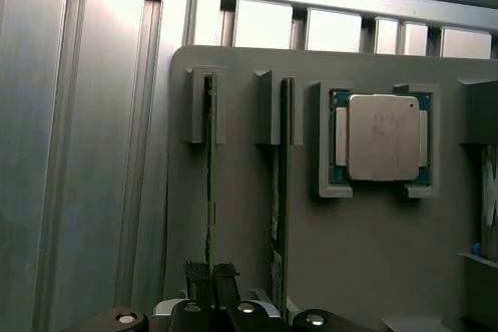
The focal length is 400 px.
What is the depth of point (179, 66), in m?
0.20
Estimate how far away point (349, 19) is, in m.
0.22
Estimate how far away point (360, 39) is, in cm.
22.1
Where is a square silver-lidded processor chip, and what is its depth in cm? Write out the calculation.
Pixel: (383, 148)
Opposite edges: (383, 95), (383, 181)
Apparent size = 181 - 95 = 86 px
Real size ≈ 4.2 cm
Depth = focal length × real size / apparent size = 400 × 4.2 / 86 = 19.5 cm
